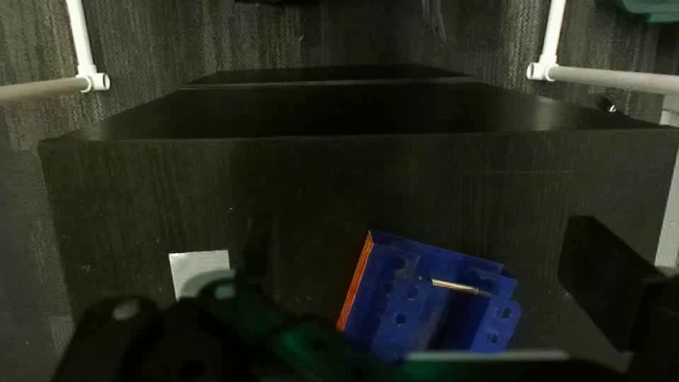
(1) I need to know which is nearer the camera, the surface at (151, 224) or the surface at (149, 46).
Solution: surface at (151, 224)
(2) I'm trying to figure out if the surface at (674, 2) or the surface at (63, 312) is closer to the camera. Which?
Solution: surface at (674, 2)
(3) Could you tell me how far apart the surface at (231, 8) and the surface at (612, 66) really are, in feet?
Solution: 3.4
(4) depth of the surface at (612, 66)
Answer in feet.
Solution: 4.7
(5) How far does the camera sit from the surface at (290, 14), in feet?
Solution: 4.3
(6) the camera and the surface at (231, 8) less than 10 feet apart?
Solution: yes
